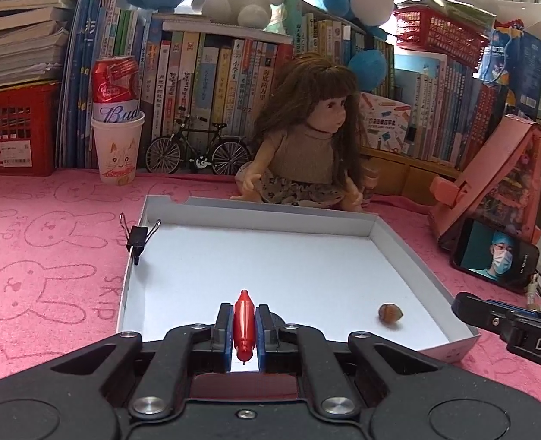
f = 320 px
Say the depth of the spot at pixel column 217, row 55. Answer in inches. 18.6 inches
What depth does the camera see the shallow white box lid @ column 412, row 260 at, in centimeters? 35.1 centimeters
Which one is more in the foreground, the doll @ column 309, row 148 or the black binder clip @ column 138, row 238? The black binder clip
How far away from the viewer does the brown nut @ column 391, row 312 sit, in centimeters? 27.9 centimeters
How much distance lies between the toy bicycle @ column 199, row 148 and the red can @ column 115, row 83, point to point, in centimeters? 18.7 centimeters
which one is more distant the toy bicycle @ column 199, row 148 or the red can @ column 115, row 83 The toy bicycle
